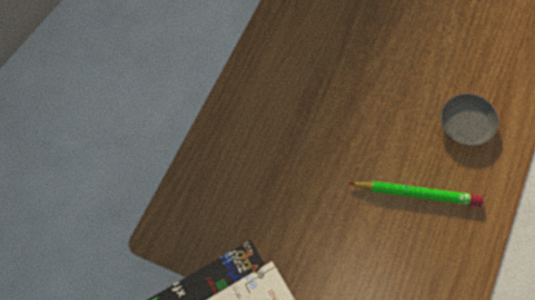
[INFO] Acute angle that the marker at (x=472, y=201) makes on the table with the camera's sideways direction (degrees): 10 degrees
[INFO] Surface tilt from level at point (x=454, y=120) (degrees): 1 degree
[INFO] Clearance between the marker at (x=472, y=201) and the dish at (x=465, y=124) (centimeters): 5.5 cm
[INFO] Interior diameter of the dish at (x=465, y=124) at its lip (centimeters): 6.2 cm
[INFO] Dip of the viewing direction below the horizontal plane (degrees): 67 degrees
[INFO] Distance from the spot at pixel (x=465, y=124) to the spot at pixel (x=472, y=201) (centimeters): 9.4 cm
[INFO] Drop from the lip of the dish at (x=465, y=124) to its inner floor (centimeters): 1.1 cm
